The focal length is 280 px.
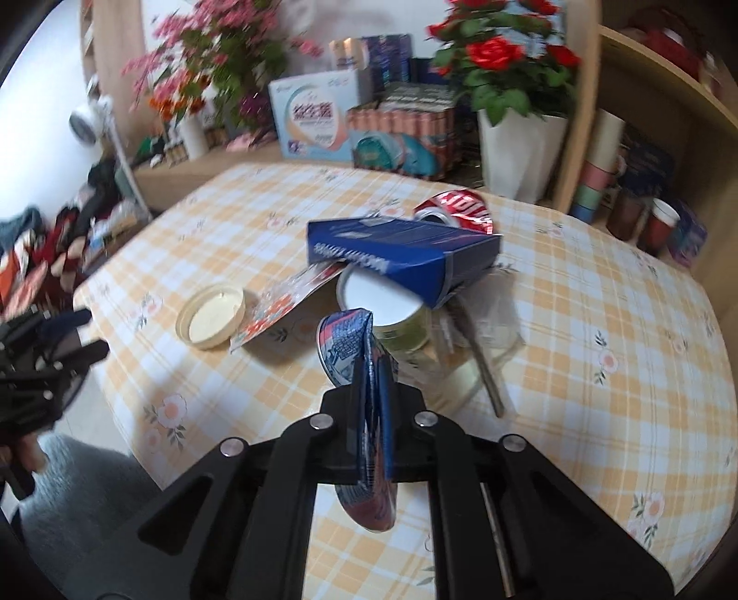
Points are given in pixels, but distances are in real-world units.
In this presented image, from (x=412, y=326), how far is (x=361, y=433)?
0.454 ft

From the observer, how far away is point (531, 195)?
17.64 inches

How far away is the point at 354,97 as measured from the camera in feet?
1.683

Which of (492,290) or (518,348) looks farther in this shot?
(492,290)

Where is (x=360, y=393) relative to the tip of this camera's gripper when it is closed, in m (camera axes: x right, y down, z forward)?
(-0.004, -0.005, -0.042)

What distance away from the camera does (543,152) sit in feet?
1.227

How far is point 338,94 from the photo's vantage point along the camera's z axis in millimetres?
522

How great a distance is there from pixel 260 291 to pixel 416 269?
0.675ft

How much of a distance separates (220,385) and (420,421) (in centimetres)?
22.7

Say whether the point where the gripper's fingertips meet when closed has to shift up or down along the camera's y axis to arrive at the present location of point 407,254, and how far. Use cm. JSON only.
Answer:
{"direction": "up", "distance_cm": 6.4}

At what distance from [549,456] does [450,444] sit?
185mm

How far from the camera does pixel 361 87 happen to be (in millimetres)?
507

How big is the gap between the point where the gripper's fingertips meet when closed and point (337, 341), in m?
0.024

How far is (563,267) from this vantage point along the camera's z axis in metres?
0.311

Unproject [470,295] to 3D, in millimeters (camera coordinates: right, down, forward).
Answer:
(98, -1, 265)

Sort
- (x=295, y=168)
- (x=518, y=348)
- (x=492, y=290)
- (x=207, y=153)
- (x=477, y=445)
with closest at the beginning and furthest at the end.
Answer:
(x=477, y=445) → (x=518, y=348) → (x=492, y=290) → (x=295, y=168) → (x=207, y=153)

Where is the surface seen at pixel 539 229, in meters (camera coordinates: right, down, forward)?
(0.261, -0.102, 0.372)

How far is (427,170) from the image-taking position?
489mm

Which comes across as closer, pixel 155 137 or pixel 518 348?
pixel 518 348

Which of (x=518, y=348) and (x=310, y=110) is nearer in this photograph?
(x=518, y=348)

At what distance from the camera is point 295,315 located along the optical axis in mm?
285

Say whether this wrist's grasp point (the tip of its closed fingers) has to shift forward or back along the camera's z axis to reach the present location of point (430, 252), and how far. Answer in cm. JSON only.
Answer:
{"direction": "forward", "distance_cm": 5.1}

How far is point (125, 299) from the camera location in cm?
32.3

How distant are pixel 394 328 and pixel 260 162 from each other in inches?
29.73

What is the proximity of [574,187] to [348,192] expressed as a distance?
39.2cm

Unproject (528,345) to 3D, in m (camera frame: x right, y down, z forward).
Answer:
(0.154, 0.048, 0.242)

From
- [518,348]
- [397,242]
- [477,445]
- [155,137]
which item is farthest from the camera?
[155,137]
